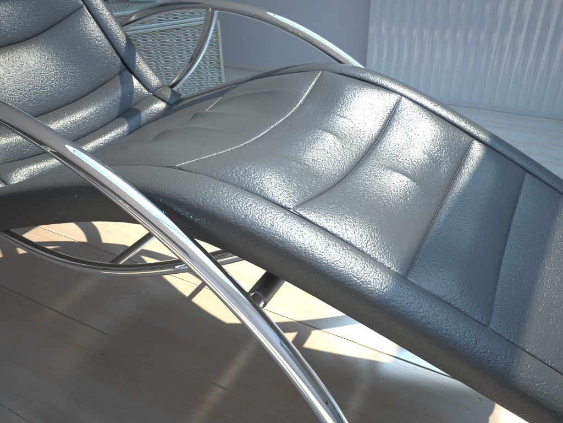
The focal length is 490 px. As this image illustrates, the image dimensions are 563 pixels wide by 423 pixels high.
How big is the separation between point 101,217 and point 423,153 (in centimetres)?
60

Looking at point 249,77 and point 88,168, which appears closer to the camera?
point 88,168

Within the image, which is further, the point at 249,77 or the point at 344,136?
the point at 249,77

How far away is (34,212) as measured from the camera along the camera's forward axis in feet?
2.81

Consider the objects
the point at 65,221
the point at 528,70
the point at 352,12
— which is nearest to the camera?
the point at 65,221

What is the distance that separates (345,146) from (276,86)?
299 millimetres

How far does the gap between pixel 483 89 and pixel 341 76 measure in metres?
1.51

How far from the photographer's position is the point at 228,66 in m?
3.14

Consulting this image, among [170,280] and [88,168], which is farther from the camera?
[170,280]

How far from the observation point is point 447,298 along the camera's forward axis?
2.17 feet

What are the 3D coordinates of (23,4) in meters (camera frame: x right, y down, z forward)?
(-0.68, -0.55, 1.29)

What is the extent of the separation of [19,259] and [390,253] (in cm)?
122

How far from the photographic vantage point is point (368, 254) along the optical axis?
67 centimetres

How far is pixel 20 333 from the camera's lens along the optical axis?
1.21 metres

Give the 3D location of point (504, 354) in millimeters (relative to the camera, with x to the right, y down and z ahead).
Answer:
(282, 180, 616)

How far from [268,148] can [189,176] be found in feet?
0.63

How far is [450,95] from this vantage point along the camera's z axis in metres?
2.44

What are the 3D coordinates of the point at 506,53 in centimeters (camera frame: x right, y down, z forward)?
(103, -72, 223)

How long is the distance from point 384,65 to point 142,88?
1.50 metres

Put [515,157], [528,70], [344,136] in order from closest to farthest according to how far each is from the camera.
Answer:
[344,136] → [515,157] → [528,70]

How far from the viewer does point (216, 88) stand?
1.34 metres

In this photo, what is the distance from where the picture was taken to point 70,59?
4.35 ft

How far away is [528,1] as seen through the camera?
2094 mm
